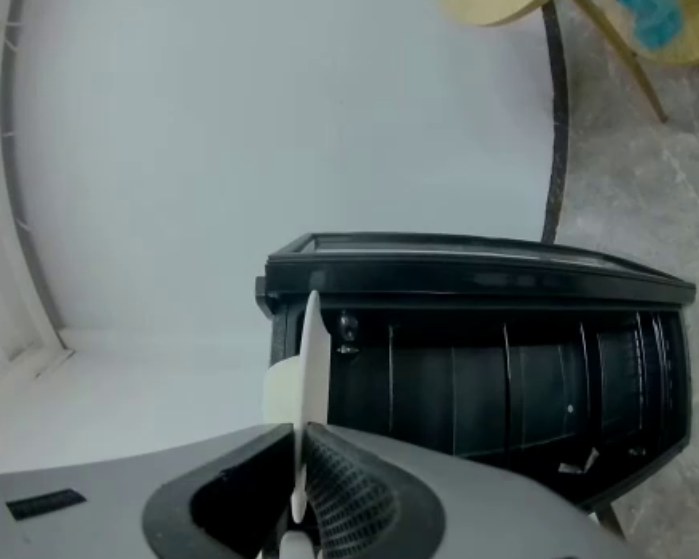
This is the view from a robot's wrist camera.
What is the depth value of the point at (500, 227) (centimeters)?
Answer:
101.3 cm.
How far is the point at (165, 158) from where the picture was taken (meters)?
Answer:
0.766 m.
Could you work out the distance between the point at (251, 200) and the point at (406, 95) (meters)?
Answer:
0.718 m.
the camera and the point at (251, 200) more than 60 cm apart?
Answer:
Yes.
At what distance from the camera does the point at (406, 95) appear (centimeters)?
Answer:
80.9 cm.
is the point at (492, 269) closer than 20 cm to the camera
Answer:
No.
